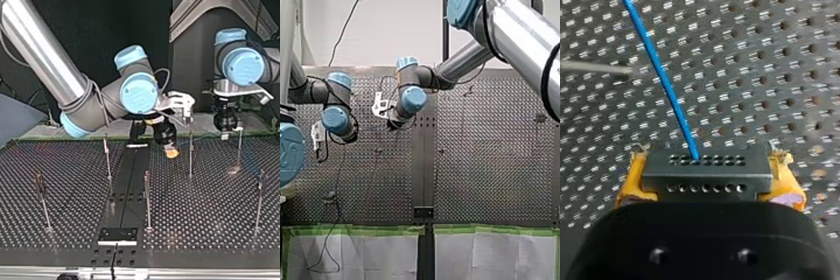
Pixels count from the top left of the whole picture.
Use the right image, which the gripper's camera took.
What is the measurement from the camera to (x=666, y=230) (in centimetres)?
7.9

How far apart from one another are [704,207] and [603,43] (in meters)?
0.29

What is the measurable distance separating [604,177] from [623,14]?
0.16 meters

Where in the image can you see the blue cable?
(664, 81)

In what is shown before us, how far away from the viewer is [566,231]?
374 millimetres

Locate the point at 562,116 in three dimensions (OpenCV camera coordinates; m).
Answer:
(-0.138, -0.024, 0.359)

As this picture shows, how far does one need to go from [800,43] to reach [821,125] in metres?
0.07

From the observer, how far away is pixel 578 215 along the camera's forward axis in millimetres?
369

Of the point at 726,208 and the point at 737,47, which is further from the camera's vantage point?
the point at 737,47

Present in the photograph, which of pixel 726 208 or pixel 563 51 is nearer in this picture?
pixel 726 208

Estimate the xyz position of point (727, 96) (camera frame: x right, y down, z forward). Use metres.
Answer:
(0.024, -0.038, 0.305)

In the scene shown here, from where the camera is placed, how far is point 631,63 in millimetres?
327

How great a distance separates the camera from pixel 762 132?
30.0cm

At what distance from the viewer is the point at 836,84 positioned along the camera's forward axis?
0.28 meters

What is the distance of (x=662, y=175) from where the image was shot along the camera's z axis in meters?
0.11

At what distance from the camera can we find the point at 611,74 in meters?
0.33

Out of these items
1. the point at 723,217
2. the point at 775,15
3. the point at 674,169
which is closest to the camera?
the point at 723,217

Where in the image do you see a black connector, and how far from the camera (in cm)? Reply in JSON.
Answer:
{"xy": [705, 171], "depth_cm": 11.2}

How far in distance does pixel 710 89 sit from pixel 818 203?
0.447 feet

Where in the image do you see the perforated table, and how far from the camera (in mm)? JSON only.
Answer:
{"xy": [839, 87], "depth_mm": 276}
